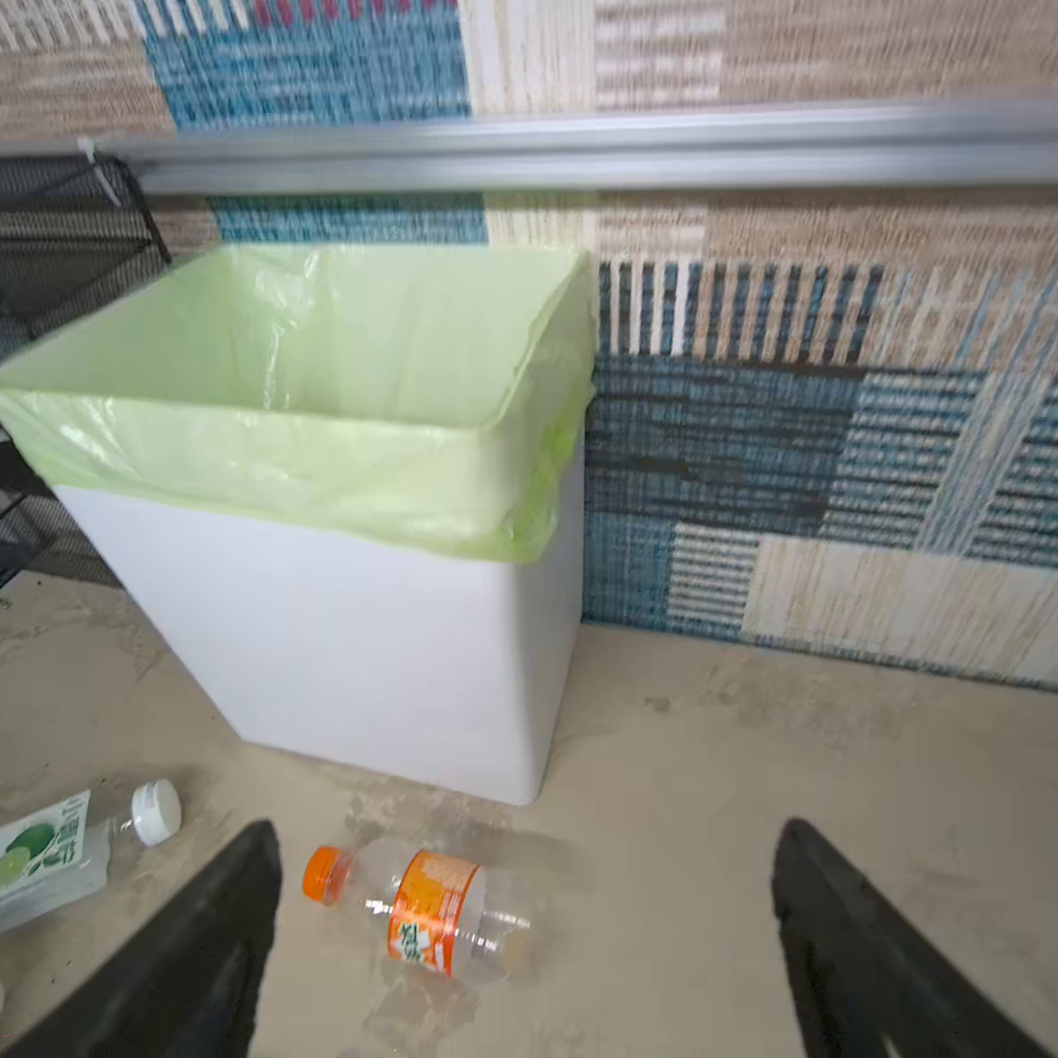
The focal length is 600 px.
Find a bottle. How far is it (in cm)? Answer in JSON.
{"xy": [447, 912], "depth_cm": 34.9}
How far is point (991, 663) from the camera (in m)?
0.501
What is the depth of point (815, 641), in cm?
53.7
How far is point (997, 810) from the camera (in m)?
0.422
